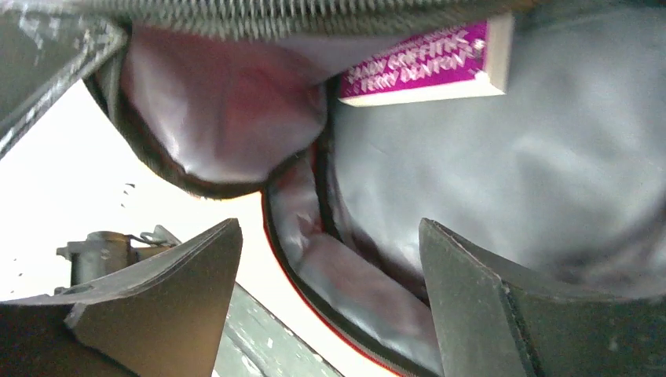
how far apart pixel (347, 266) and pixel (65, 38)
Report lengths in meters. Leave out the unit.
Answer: 0.188
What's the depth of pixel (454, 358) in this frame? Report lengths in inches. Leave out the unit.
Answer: 4.2
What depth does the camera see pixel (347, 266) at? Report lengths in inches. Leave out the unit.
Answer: 9.0
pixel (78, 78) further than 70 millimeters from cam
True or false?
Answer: true
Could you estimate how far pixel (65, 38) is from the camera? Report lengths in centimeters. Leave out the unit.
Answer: 9.3
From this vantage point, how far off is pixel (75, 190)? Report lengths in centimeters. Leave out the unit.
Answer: 65.0
